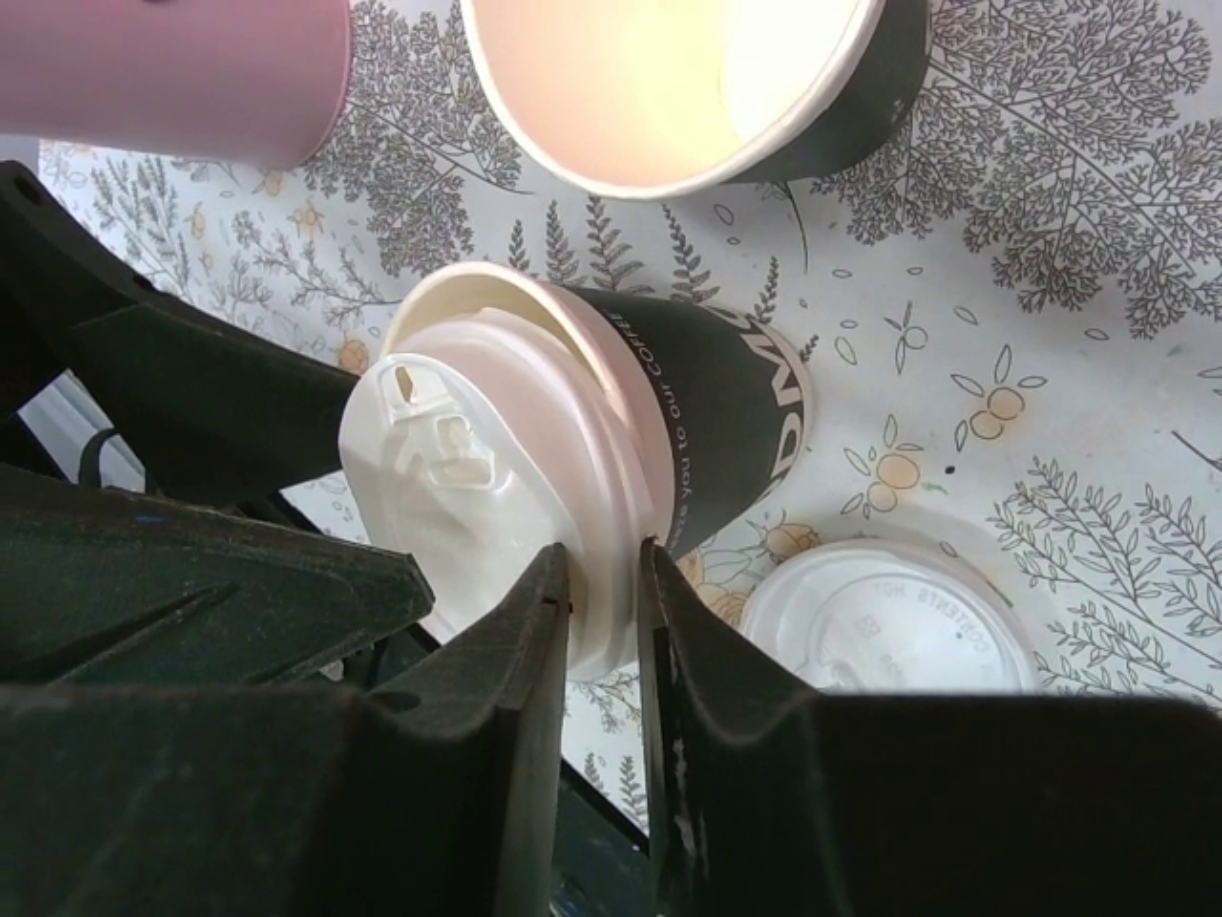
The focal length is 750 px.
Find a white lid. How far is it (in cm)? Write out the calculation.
Position in the image: (860, 616)
Endpoints: (745, 617), (1009, 617)
Apparent size = 1009 - 745 = 264 px
Physical size ≈ 8.0 cm
Depth = focal length * physical size / apparent size = 750 * 8.0 / 264 = 22.7 cm
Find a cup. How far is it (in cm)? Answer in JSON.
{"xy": [646, 100], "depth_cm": 18.8}
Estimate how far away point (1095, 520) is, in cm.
20.9
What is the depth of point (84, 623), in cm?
12.7
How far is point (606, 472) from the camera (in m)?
0.141
